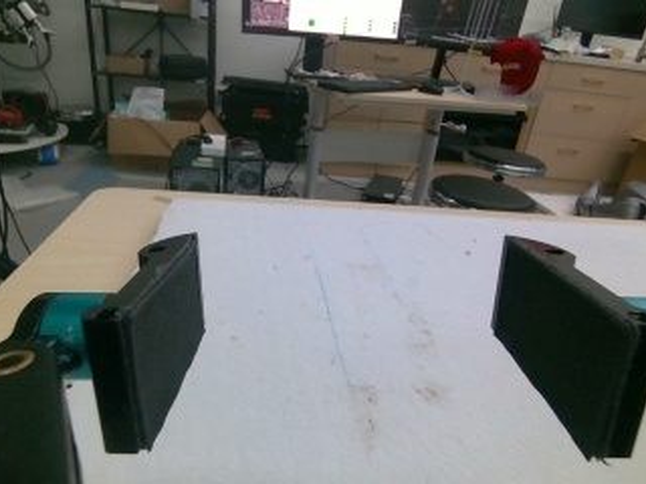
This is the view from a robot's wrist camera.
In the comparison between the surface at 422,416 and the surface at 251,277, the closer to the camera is the surface at 422,416.
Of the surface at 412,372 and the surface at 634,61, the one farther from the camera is the surface at 634,61.
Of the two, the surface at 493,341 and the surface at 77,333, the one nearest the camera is the surface at 77,333.
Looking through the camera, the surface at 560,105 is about 277.8 centimeters away.
